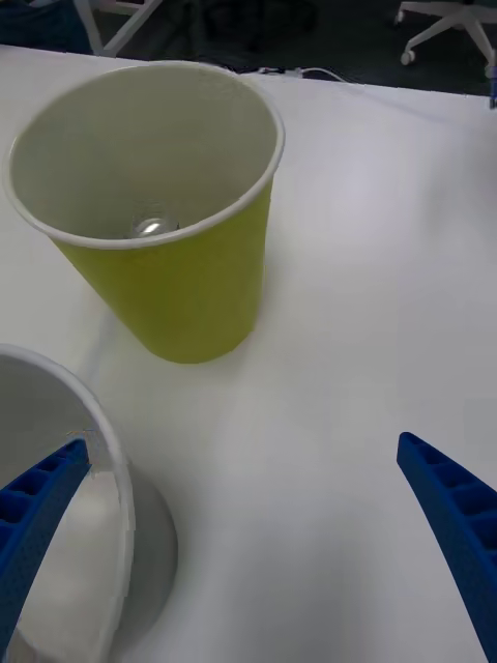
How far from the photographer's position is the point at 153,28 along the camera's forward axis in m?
2.480

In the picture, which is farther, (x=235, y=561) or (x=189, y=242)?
(x=235, y=561)

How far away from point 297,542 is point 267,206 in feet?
0.965

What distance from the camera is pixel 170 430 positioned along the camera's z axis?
16.66 inches

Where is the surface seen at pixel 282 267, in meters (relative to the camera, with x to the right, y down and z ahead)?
(0.044, -0.083, 0.514)

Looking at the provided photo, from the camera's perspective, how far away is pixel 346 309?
481 mm

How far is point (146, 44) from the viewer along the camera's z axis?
7.856 feet

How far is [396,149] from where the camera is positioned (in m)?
0.609

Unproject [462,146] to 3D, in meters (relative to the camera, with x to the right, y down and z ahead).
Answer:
(0.324, -0.281, 0.606)

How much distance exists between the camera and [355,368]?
445mm

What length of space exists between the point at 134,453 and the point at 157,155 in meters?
0.301

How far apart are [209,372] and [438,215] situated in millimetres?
370

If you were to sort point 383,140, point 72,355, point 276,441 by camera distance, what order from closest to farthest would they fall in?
point 276,441 → point 72,355 → point 383,140

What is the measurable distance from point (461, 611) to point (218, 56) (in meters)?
2.656

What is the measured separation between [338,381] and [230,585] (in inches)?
8.67

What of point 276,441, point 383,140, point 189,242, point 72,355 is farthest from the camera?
point 383,140

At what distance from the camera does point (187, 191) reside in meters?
0.445

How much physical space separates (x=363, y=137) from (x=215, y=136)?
1.134ft

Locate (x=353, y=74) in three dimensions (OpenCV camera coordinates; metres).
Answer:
(0.555, -1.354, 2.103)

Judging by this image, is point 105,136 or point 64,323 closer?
point 105,136

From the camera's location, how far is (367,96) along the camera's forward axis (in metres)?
0.676

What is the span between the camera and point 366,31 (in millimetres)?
2298
